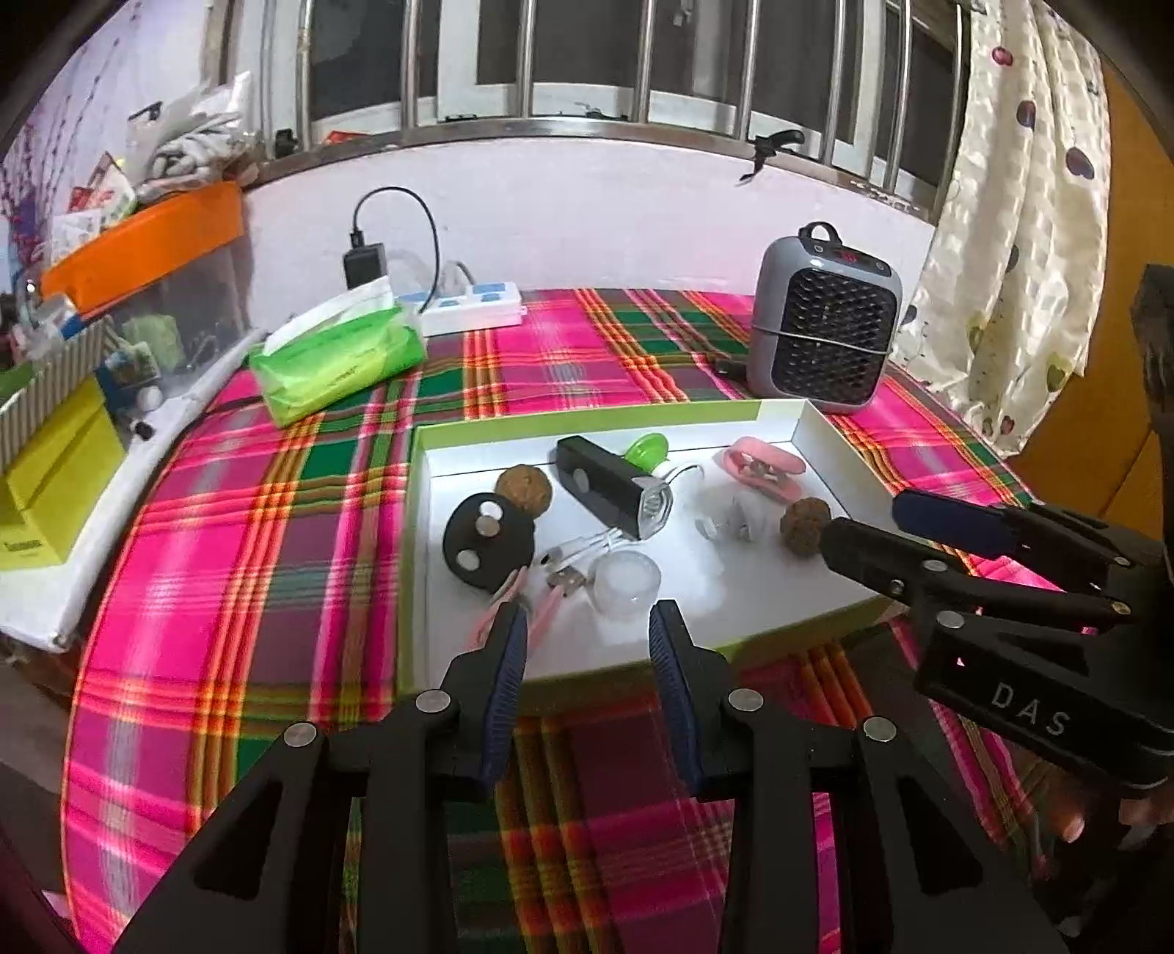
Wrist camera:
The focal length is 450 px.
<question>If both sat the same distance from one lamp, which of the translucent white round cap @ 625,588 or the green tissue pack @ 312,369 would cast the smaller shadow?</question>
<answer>the translucent white round cap</answer>
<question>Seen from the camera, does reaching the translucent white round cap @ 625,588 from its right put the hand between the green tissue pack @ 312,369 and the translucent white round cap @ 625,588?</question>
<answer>no</answer>
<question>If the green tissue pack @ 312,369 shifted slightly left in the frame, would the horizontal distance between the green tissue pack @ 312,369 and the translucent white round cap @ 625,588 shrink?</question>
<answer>no</answer>
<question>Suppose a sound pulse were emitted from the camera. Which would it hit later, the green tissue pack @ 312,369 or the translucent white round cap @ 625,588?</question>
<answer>the green tissue pack</answer>
